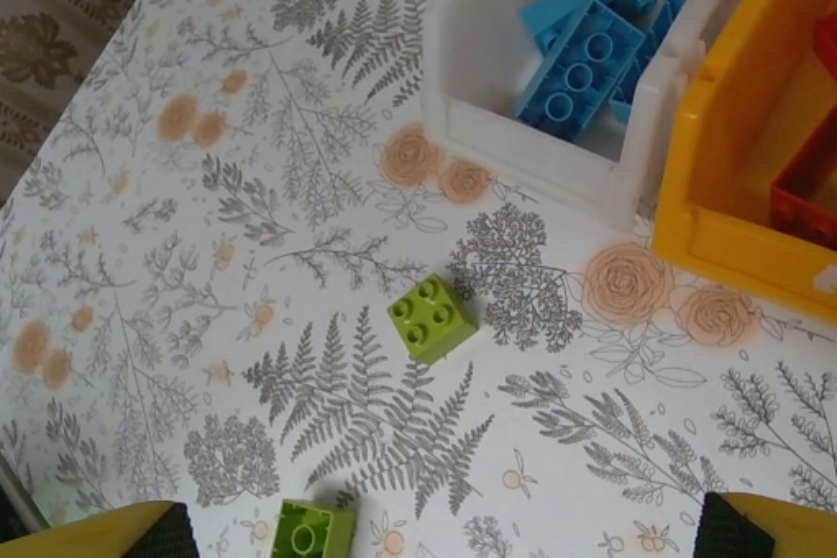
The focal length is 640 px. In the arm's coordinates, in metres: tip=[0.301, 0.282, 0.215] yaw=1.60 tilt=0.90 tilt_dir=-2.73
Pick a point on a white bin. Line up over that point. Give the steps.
White bin: pixel (483, 58)
Spot straight below the gripper: (650, 531)
Gap right in the image: about -0.046 m
Gap up in the image: about 0.224 m
Image right, in the arm's axes = (cos(yaw), sin(yaw)) = (cos(1.60), sin(1.60)) = (-0.029, 1.000)
Image up, in the arm's axes = (-sin(yaw), cos(yaw)) = (-1.000, -0.029)
Move = gap right * image right + gap up * image up = -0.046 * (-0.029, 1.000) + 0.224 * (-1.000, -0.029) = (-0.223, -0.052) m
Target = tip + move = (0.301, 0.282) + (-0.223, -0.052) = (0.078, 0.230) m
Distance to move = sqrt((-0.223)^2 + (-0.052)^2) = 0.229 m
Lined up before moving (within 0.02 m)? 0.229 >= 0.02, so no
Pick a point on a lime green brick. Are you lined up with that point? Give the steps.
Lime green brick: pixel (430, 320)
Spot straight below the gripper: (650, 531)
Gap right in the image: about -0.087 m
Gap up in the image: about 0.098 m
Image right, in the arm's axes = (cos(yaw), sin(yaw)) = (cos(1.60), sin(1.60)) = (-0.029, 1.000)
Image up, in the arm's axes = (-sin(yaw), cos(yaw)) = (-1.000, -0.029)
Move = gap right * image right + gap up * image up = -0.087 * (-0.029, 1.000) + 0.098 * (-1.000, -0.029) = (-0.095, -0.090) m
Target = tip + move = (0.301, 0.282) + (-0.095, -0.090) = (0.206, 0.192) m
Distance to move = sqrt((-0.095)^2 + (-0.090)^2) = 0.131 m
Lined up (within 0.02 m)? 0.131 >= 0.02, so no
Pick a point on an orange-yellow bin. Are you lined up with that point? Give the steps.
Orange-yellow bin: pixel (763, 91)
Spot straight below the gripper: (650, 531)
Gap right in the image: about 0.073 m
Gap up in the image: about 0.166 m
Image right, in the arm's axes = (cos(yaw), sin(yaw)) = (cos(1.60), sin(1.60)) = (-0.029, 1.000)
Image up, in the arm's axes = (-sin(yaw), cos(yaw)) = (-1.000, -0.029)
Move = gap right * image right + gap up * image up = 0.073 * (-0.029, 1.000) + 0.166 * (-1.000, -0.029) = (-0.168, 0.068) m
Target = tip + move = (0.301, 0.282) + (-0.168, 0.068) = (0.133, 0.350) m
Distance to move = sqrt((-0.168)^2 + 0.068^2) = 0.181 m
Lined up (within 0.02 m)? 0.181 >= 0.02, so no
